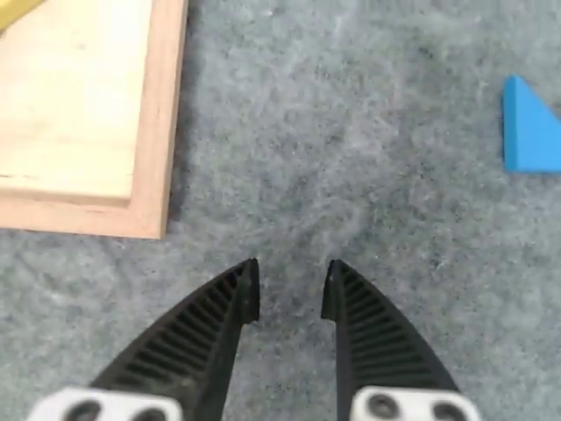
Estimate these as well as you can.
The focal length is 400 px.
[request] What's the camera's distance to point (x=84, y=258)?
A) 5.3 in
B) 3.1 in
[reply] A
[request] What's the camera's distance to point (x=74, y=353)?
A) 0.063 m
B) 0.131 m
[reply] B
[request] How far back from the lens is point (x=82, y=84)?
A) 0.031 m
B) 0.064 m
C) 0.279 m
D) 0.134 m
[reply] D
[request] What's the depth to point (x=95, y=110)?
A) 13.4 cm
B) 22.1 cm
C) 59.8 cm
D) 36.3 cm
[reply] A
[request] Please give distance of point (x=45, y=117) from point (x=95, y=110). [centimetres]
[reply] 1.6 cm
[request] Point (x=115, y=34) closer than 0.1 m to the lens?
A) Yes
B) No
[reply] B
